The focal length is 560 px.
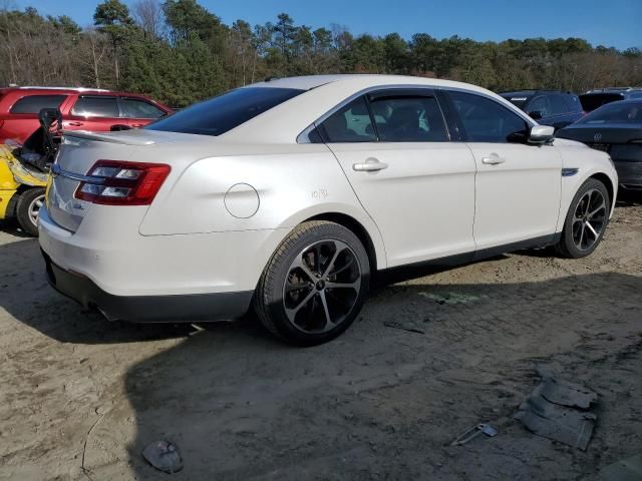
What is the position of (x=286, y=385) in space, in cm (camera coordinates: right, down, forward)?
(-18, 76, 295)

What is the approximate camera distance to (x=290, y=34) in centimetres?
6212

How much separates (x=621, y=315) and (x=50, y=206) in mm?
3767

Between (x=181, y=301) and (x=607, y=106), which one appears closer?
(x=181, y=301)

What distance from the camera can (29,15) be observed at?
52.9 metres

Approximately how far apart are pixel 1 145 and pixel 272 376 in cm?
504

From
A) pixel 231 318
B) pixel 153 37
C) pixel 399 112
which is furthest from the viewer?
pixel 153 37

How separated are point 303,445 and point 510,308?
7.15ft

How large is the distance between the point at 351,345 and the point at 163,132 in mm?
1730

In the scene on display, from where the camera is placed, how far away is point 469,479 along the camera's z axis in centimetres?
223

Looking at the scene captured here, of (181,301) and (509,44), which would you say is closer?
(181,301)

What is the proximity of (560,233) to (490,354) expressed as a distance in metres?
2.05

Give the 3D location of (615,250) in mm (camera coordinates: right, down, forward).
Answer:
(2911, 94, 5574)

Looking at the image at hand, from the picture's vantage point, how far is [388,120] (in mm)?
3682

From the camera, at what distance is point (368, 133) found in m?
3.55

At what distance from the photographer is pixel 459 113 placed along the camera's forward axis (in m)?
4.11

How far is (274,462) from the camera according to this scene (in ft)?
7.70

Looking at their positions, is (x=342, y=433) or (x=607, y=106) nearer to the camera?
(x=342, y=433)

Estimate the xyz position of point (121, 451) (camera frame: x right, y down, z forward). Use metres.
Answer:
(-0.86, 0.91, 2.42)

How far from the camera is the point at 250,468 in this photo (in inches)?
91.0

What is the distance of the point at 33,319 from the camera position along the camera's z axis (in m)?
3.83

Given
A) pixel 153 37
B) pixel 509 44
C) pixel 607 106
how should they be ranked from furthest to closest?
pixel 509 44 → pixel 153 37 → pixel 607 106

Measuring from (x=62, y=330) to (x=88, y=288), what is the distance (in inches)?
39.1
